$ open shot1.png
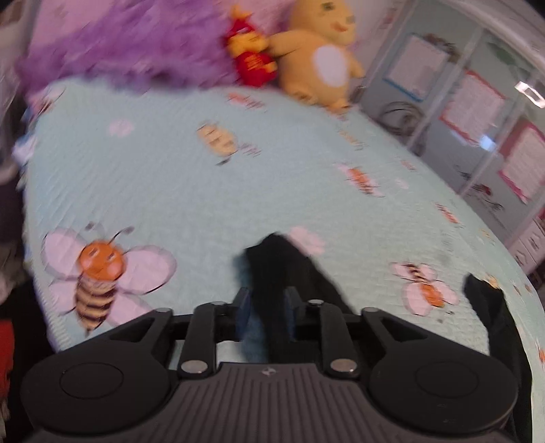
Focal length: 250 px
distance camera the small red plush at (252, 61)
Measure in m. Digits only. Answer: 0.773
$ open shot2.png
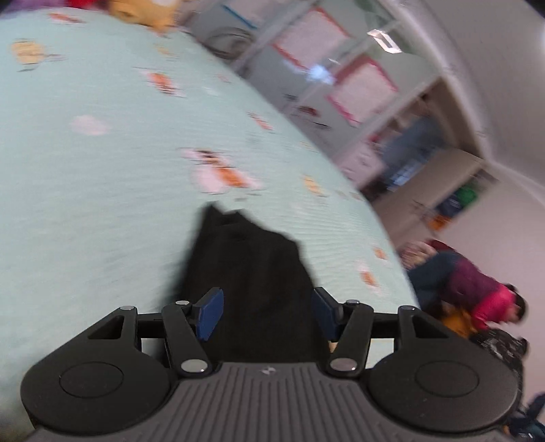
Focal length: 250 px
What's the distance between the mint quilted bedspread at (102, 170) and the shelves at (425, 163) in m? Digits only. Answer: 3.908
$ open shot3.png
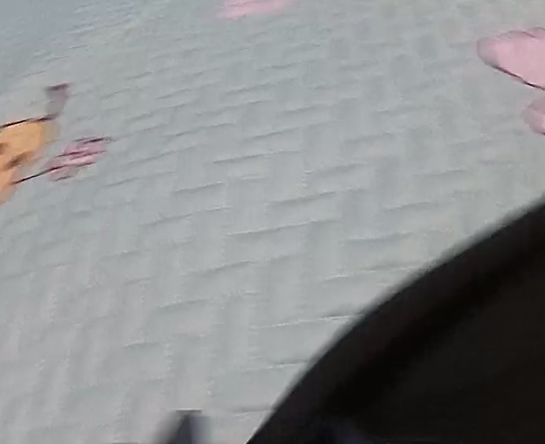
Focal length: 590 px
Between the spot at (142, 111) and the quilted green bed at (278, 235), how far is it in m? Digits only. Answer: 0.135
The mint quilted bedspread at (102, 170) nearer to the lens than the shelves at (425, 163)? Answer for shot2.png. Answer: yes
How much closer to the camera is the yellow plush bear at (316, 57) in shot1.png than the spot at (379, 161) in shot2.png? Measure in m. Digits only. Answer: 1.544
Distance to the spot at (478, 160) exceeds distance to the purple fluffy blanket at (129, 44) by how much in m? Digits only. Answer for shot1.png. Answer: 1.194
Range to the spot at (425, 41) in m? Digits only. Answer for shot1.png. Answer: 1.507
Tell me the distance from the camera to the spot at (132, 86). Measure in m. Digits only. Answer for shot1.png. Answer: 0.444
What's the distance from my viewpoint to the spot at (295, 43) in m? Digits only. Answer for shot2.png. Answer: 1.875
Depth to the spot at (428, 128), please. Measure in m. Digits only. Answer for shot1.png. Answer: 1.858
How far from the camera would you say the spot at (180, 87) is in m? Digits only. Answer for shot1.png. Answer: 0.559
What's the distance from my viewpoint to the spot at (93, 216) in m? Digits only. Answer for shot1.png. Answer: 0.238
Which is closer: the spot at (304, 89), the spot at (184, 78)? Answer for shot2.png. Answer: spot at (184, 78)
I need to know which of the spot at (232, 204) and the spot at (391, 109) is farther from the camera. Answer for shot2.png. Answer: spot at (391, 109)
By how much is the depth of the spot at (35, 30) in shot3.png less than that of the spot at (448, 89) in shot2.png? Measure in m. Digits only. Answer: 1.383
